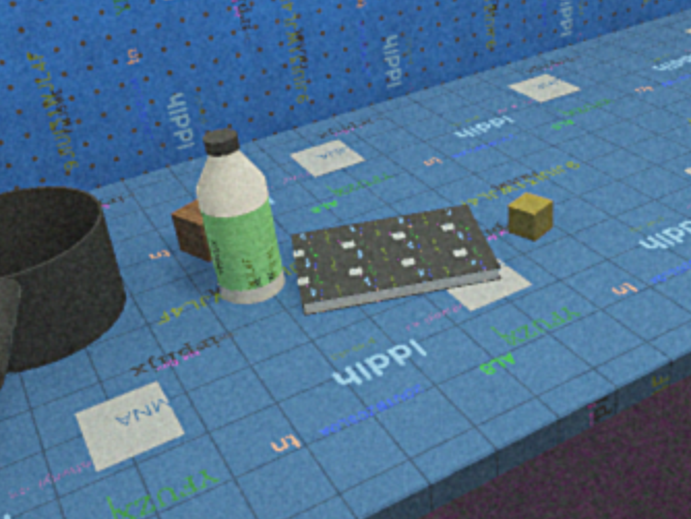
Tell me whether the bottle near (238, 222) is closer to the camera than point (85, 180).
yes
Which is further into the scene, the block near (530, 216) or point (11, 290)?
block near (530, 216)
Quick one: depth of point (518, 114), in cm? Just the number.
111.4
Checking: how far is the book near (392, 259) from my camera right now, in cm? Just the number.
83.5
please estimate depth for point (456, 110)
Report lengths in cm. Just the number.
114.8
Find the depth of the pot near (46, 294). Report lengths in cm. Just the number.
75.7
